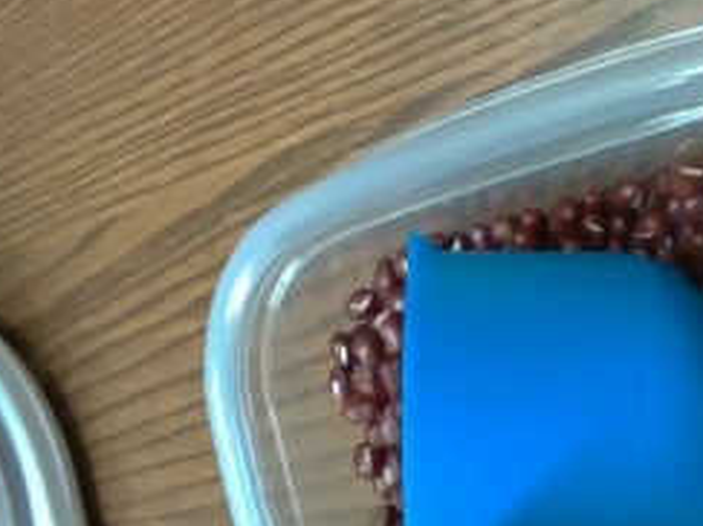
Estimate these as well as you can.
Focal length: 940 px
Out of the spot at pixel (172, 328) and the spot at pixel (400, 33), closest to the camera is the spot at pixel (400, 33).
The image puts the spot at pixel (441, 504) at a depth of 10.9 centimeters.
In this photo, of the spot at pixel (458, 4) and the spot at pixel (635, 102), the one closer to the camera is the spot at pixel (635, 102).
The depth of the spot at pixel (371, 339) is 19.1 centimeters.
